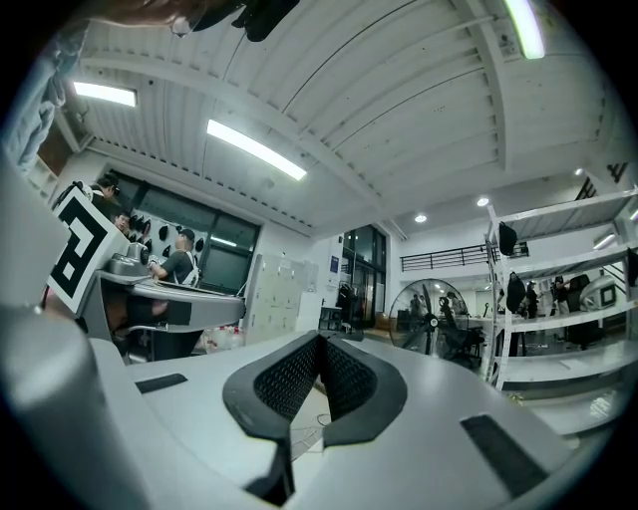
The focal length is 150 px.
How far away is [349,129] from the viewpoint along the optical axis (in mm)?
1328

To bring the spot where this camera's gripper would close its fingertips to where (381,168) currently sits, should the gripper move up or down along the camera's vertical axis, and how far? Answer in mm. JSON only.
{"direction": "up", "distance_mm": 1255}

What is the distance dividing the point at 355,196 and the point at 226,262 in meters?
2.700

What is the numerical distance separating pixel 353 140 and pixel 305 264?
7.962 feet

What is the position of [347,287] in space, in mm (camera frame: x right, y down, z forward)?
(773, 838, 4179)

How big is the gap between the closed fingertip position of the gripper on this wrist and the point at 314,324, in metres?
3.092

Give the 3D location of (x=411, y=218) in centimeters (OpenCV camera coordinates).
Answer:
(403.4, -174.3, 596.8)

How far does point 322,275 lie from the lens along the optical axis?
12.449 ft

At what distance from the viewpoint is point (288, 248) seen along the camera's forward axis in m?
3.288

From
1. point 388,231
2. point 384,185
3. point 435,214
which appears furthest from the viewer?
point 388,231

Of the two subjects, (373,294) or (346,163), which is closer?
(346,163)

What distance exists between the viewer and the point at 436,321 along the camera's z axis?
102.3 cm

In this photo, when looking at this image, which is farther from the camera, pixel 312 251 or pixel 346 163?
pixel 312 251

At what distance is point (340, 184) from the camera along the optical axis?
2.190 m

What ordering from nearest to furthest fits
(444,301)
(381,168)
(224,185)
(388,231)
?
(444,301), (381,168), (224,185), (388,231)

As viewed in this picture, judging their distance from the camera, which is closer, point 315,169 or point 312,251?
point 315,169

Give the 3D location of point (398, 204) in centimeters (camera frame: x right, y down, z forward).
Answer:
(124.2, -84.8, 216.5)

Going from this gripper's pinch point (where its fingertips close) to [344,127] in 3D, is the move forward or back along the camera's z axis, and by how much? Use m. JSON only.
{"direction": "forward", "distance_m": 1.206}

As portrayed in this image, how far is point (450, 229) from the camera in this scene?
5468 millimetres

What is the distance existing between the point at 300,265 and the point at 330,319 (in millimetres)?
1754

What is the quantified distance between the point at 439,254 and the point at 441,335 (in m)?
6.538

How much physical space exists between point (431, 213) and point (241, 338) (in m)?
7.370

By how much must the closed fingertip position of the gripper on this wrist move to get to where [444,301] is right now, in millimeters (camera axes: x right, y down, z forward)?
(1141, 345, 1014)

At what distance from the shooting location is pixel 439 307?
1127 mm

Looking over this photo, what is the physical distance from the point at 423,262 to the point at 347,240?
13.732ft

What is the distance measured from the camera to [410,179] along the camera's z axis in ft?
6.008

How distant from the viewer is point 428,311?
1123 millimetres
